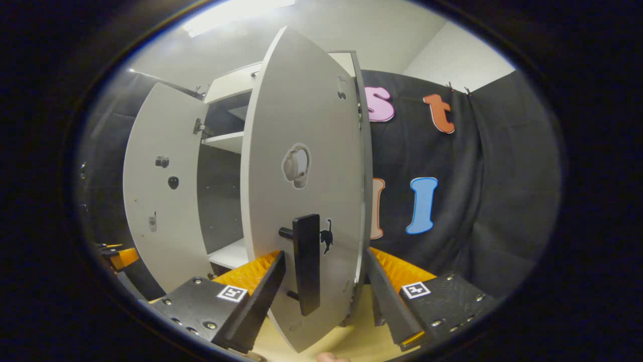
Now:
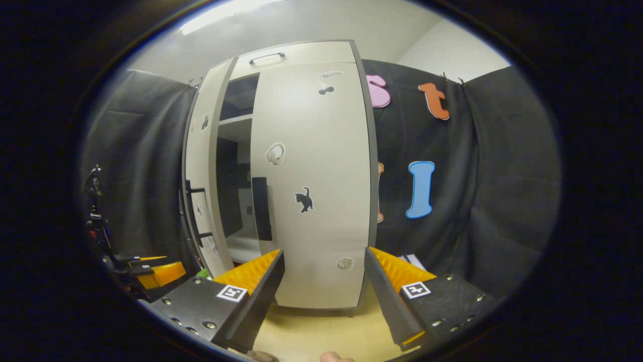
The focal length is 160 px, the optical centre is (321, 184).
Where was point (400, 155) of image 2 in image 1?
[402, 171]
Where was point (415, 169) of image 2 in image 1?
[417, 185]
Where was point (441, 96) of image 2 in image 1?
[446, 108]
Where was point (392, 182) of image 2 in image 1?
[393, 198]
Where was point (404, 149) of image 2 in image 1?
[406, 165]
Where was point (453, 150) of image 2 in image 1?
[457, 164]
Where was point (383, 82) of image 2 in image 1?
[387, 95]
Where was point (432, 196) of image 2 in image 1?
[433, 212]
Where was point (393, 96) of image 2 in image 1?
[397, 110]
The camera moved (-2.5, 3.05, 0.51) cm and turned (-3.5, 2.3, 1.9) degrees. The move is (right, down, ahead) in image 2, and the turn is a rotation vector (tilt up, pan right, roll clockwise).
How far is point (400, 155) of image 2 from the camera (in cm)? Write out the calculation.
In image 1: (402, 171)
Lens distortion: too large to triangulate
Depth by eye ~ 65.5 cm
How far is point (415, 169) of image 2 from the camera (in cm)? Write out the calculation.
In image 1: (417, 185)
Lens distortion: too large to triangulate
Depth by eye ~ 65.3 cm
